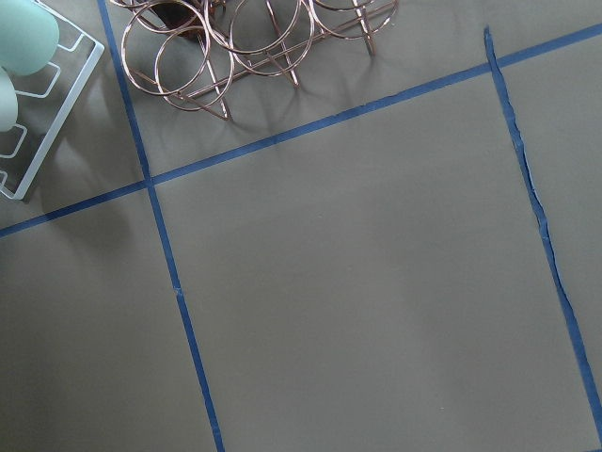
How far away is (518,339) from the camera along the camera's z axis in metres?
0.44

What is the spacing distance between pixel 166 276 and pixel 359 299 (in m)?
0.23

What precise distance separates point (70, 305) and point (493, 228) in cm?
50.8

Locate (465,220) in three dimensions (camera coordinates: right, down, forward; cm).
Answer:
(16.7, -0.8, 44.7)

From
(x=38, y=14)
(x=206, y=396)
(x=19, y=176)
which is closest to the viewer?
(x=38, y=14)

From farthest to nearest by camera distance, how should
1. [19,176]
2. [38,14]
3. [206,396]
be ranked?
[19,176], [206,396], [38,14]

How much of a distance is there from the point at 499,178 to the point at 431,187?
0.07 metres

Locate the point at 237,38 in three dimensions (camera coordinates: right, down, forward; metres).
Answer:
(-0.073, -0.216, 0.497)

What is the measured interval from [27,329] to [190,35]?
0.43m

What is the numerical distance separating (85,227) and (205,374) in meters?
0.23

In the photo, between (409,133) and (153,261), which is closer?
(409,133)

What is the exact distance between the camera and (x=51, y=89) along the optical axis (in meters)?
0.54

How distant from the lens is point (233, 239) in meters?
0.50

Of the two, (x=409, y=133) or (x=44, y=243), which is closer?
(x=409, y=133)

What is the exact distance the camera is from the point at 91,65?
532 mm

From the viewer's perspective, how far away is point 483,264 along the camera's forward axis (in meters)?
0.44

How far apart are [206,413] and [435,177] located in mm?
374

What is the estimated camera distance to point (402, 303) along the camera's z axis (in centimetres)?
46.3

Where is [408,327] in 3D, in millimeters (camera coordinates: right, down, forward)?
(113, 104, 462)

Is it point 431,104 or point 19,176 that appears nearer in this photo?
point 431,104

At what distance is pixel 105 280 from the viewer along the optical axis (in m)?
0.54

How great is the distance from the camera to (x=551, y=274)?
1.412 feet

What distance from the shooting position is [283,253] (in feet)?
1.61
